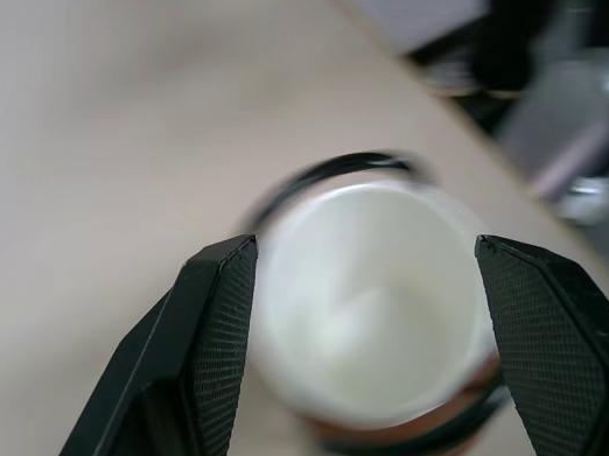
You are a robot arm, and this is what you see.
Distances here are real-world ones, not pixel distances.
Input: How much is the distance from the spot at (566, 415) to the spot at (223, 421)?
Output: About 2.1 in.
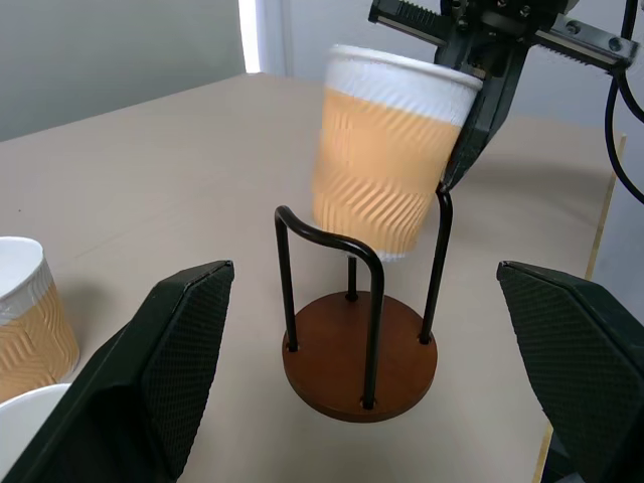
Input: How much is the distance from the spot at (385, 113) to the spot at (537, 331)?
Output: About 4.3 in.
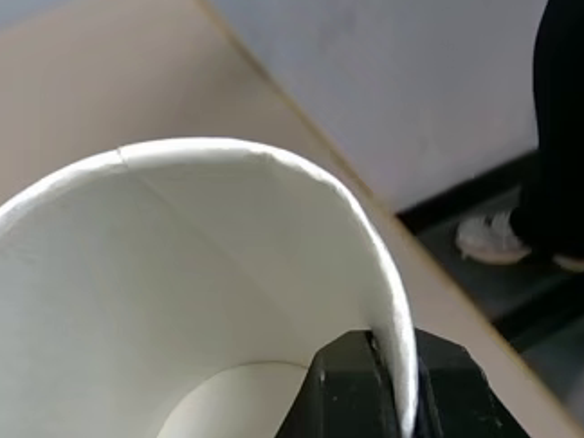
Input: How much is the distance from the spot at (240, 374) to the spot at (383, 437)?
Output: About 3.0 in.
